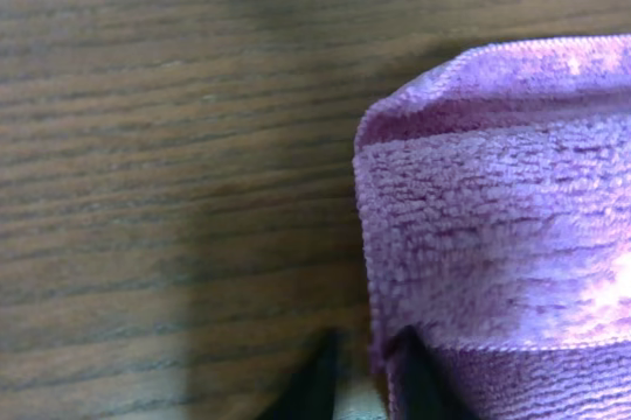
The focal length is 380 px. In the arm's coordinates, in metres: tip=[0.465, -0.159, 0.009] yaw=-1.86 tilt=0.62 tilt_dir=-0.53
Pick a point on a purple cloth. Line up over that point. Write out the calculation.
Purple cloth: at (547, 161)
Spot straight below the gripper: (357, 333)
Error right in the picture: about 0.051 m
Error up in the picture: about 0.050 m
Picture right, in the arm's axes = (cos(yaw), sin(yaw)) = (cos(-1.86), sin(-1.86)) = (-0.285, -0.958)
Picture up, in the arm's axes = (-sin(yaw), cos(yaw)) = (0.958, -0.285)
Move = error right * picture right + error up * picture up = 0.051 * (-0.285, -0.958) + 0.050 * (0.958, -0.285) = (0.033, -0.063) m
New position = tip + move = (0.465, -0.159) + (0.033, -0.063) = (0.498, -0.222) m
Length of the move = sqrt(0.033^2 + (-0.063)^2) = 0.071 m
Already lined up (within 0.02 m)? 0.071 >= 0.02, so no
